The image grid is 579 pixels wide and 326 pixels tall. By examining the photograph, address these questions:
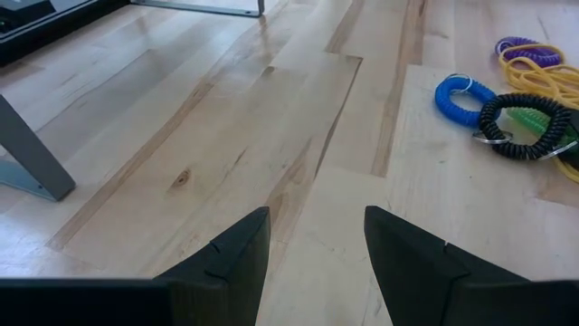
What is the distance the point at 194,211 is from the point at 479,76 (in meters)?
0.27

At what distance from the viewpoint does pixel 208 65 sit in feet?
0.97

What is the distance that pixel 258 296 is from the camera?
8.6 centimetres

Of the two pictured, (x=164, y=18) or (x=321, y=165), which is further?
(x=164, y=18)

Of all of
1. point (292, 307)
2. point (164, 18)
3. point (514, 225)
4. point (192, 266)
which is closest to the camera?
point (192, 266)

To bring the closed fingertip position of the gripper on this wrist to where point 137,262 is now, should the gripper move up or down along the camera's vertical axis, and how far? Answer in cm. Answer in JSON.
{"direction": "down", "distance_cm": 3.1}

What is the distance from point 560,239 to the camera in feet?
0.51

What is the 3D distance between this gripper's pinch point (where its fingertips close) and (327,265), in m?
0.05

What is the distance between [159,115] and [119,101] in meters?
0.05

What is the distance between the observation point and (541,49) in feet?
0.89

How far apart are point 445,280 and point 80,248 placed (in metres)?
0.18

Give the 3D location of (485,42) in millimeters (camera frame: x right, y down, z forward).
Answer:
(207, -133, 310)

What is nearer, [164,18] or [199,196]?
[199,196]

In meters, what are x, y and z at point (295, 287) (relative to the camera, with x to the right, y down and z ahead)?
(0.002, 0.059, 0.142)

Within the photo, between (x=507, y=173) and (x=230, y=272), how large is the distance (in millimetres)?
198

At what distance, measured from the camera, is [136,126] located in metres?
0.23

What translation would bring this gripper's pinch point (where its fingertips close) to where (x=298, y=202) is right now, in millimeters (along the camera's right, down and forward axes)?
(-6, 3, 67)

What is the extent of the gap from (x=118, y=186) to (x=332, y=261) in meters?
0.14

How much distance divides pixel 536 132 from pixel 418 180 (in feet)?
0.33

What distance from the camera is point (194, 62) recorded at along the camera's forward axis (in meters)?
0.30

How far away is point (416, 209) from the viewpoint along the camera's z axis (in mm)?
171

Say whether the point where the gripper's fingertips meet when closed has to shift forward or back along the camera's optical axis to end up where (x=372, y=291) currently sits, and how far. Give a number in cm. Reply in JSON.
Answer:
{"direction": "forward", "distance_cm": 3.0}

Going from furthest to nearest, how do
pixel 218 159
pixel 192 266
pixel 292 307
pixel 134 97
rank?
pixel 134 97
pixel 218 159
pixel 292 307
pixel 192 266

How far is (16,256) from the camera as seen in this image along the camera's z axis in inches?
6.22

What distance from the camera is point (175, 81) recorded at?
0.906 ft

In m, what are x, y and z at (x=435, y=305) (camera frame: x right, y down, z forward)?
(0.032, 0.031, 0.064)
